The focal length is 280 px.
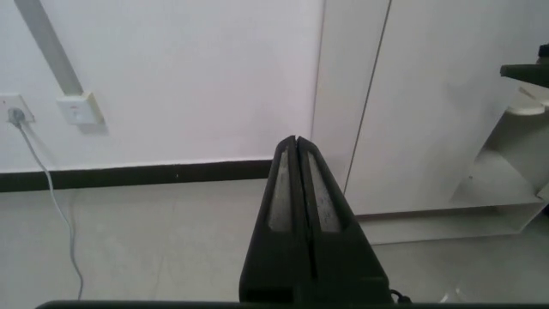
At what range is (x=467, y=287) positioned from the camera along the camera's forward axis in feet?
1.85

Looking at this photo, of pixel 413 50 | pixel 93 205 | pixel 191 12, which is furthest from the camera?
pixel 93 205

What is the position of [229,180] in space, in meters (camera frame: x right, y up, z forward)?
(-0.112, -0.059, 0.718)

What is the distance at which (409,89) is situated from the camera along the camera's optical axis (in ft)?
1.18

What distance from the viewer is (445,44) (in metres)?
0.33

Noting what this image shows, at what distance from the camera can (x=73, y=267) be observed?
55.5 cm

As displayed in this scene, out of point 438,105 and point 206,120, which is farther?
point 206,120

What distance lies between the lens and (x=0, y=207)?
2.116 ft

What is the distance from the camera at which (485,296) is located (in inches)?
21.74

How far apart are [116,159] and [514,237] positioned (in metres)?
0.95

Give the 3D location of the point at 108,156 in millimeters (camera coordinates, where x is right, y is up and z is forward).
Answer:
(-378, 2, 637)

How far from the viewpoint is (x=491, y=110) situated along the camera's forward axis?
403 mm

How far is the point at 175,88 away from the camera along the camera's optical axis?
0.56 metres

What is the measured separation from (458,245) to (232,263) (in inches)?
20.11

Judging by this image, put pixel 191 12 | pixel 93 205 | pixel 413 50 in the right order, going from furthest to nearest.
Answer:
pixel 93 205
pixel 191 12
pixel 413 50

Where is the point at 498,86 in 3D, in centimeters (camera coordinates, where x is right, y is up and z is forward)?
(31.0, 9.8, 37.7)

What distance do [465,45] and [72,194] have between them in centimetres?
83.2

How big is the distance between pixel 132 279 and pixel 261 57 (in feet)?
1.65

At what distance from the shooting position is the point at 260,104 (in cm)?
60.3

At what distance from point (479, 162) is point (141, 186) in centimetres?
81.2

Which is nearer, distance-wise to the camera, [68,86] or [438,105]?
[438,105]

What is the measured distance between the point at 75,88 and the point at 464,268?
2.873ft

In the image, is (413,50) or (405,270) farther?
(405,270)
